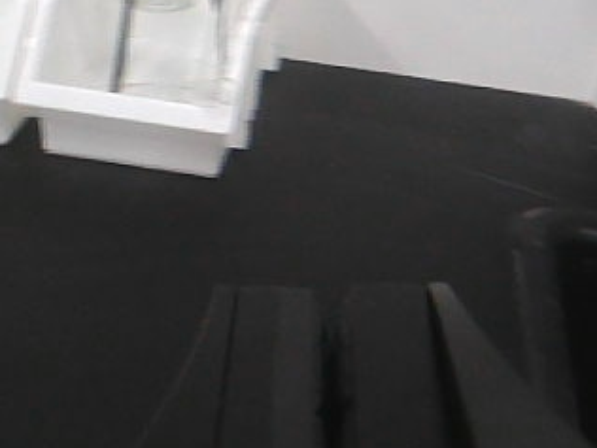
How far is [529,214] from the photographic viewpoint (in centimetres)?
66.8

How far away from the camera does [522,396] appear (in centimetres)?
9.4

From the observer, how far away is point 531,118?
0.780 metres

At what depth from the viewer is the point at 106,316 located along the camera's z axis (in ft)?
1.825

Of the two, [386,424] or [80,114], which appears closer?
[386,424]

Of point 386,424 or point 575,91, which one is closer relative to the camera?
point 386,424

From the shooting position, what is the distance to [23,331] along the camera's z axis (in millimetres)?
542

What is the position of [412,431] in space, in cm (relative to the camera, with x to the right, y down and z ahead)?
(1.1, 2.0, 9.3)

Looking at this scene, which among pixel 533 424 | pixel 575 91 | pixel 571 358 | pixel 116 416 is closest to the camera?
pixel 533 424

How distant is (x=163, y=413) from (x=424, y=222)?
569 mm

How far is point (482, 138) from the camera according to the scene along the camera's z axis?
0.747 meters

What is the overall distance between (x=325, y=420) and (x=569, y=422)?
1.477 feet

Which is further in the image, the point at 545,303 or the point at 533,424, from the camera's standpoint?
the point at 545,303

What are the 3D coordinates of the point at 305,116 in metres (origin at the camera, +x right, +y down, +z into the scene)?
(0.005, -0.087, 0.753)

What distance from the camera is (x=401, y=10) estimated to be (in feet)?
2.594

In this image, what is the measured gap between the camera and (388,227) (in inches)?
25.34

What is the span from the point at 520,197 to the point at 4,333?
365mm

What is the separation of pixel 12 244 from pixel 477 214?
31.3 centimetres

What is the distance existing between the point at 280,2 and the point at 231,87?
0.208 meters

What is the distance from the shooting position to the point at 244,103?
65.7 cm

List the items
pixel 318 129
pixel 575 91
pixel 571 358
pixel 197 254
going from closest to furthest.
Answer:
pixel 571 358 → pixel 197 254 → pixel 318 129 → pixel 575 91

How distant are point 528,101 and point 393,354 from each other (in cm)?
73.2

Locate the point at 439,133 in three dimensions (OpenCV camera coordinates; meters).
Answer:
(0.114, -0.073, 0.748)
